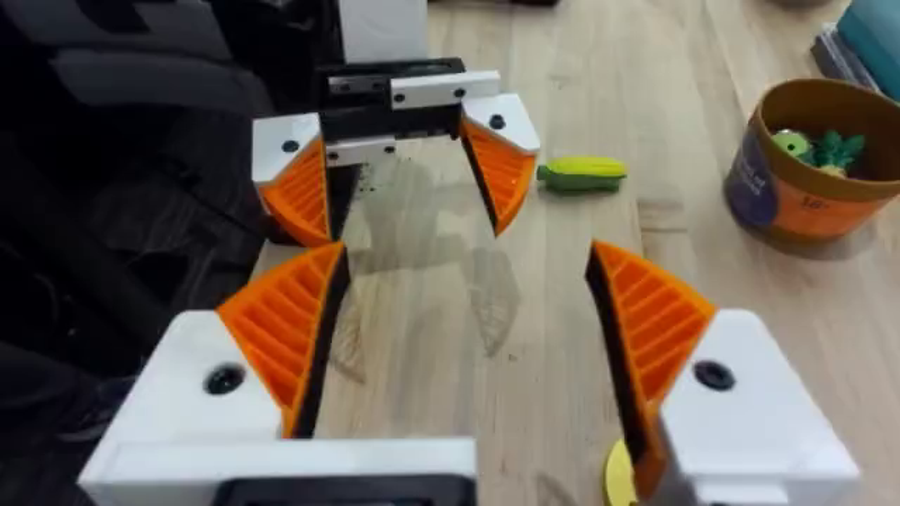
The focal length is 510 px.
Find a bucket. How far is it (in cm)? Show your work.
Pixel: (805, 204)
Opposite edges: (812, 79), (812, 242)
Span in the image = 242 - 79 = 163 px
Real span ~ 15.5 cm
Distance = focal length * real span / span in the image = 510 * 15.5 / 163 = 48.5 cm
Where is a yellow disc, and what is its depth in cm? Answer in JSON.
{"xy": [620, 475], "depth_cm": 35.2}
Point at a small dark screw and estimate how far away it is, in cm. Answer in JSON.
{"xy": [713, 374], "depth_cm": 11.7}
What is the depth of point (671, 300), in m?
0.140
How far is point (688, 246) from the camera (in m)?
0.492
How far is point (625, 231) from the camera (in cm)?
50.3
